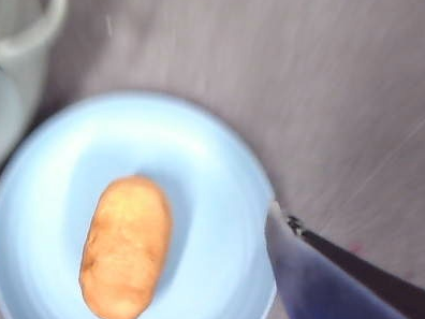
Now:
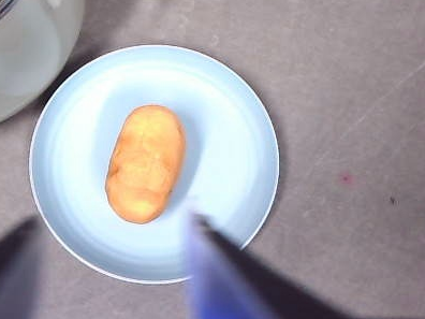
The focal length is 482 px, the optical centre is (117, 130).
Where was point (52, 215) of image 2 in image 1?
[17, 311]
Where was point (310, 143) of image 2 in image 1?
[314, 206]
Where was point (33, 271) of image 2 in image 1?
on the gripper
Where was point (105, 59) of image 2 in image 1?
[74, 114]
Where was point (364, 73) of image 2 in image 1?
[372, 120]
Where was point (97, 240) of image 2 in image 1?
out of view
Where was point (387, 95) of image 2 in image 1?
[400, 146]
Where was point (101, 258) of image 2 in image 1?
out of view
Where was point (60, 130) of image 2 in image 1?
[24, 200]
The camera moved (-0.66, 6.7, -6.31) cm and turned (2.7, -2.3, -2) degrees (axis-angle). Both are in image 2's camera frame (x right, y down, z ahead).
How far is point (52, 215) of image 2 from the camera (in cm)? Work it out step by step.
In image 1: (17, 311)
Lens distortion: small
Without the rotation = (17, 311) rotated by (-2.7, 2.3, 2) degrees = (29, 333)
Shift in y = 333 - 215 = 118 px
Pixels from centre = 333 - 130 = 203 px
Depth = (focal length * move down - pixels from centre * move ahead) / shift = (482 * 6.7 - 203 * (-6.31)) / 118 = (3229.4 - (-1280.93)) / 118 = 4510.33 / 118 = 38.2 cm
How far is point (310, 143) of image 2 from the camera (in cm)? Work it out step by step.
In image 1: (314, 206)
Lens distortion: small
Without the rotation = (314, 206) rotated by (-2.7, 2.3, 2) degrees = (336, 238)
Shift in y = 238 - 143 = 95 px
Pixels from centre = 238 - 130 = 108 px
Depth = (focal length * move down - pixels from centre * move ahead) / shift = (482 * 6.7 - 108 * (-6.31)) / 95 = (3229.4 - (-681.48)) / 95 = 3910.88 / 95 = 41.2 cm
